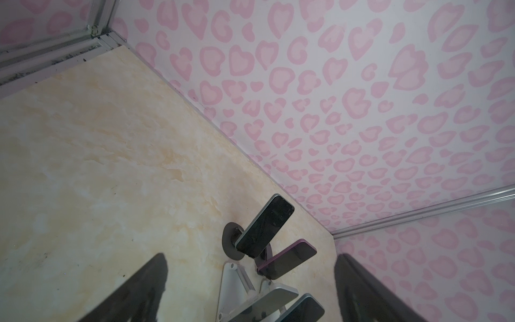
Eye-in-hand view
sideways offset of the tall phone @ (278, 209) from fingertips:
6 cm to the right
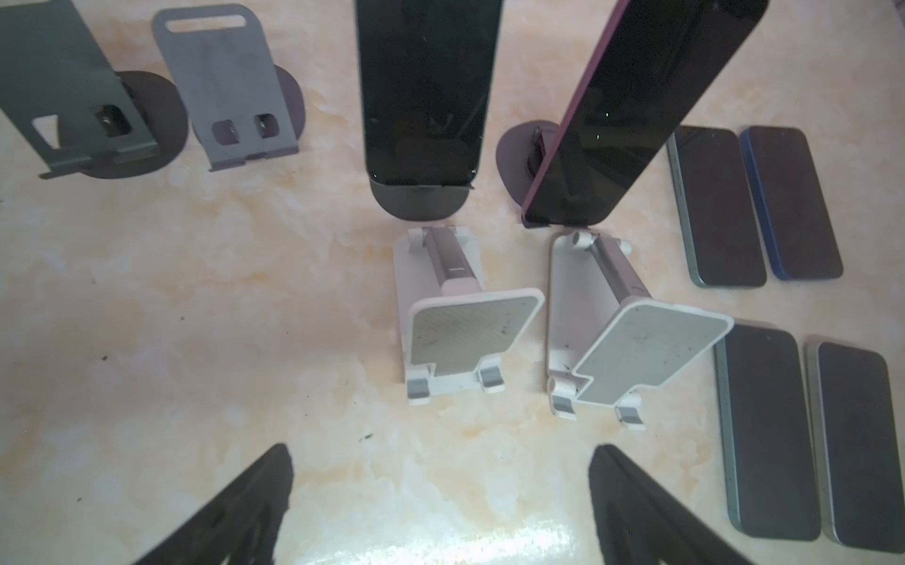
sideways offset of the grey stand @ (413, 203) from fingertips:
2 cm to the left
